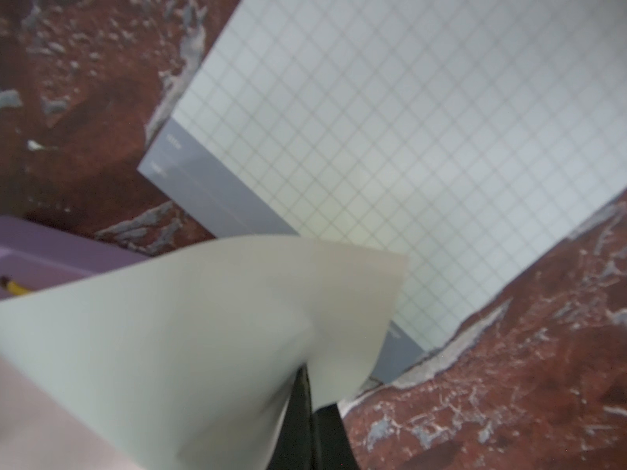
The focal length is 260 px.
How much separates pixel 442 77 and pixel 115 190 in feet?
0.319

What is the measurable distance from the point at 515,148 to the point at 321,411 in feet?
0.275

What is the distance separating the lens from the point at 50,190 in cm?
8.1

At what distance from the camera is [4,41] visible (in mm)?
70

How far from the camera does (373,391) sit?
9.9cm

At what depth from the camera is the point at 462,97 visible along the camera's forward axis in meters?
0.067

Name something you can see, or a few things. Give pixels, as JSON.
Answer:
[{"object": "top page", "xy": [183, 346]}]

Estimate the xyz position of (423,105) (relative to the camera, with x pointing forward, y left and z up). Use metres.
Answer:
(0.067, -0.028, 0.031)

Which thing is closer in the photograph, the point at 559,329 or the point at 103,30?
the point at 103,30

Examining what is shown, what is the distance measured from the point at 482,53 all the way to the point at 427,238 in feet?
0.147

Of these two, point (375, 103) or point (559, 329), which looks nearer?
point (375, 103)

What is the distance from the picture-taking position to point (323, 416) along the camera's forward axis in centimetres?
7.1

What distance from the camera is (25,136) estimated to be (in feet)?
0.251

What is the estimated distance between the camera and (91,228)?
8.4cm

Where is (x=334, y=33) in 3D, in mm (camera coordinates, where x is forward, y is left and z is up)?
(65, -5, 46)

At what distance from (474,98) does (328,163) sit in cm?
3.9

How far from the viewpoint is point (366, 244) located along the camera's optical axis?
78mm

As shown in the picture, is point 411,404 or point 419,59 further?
point 411,404
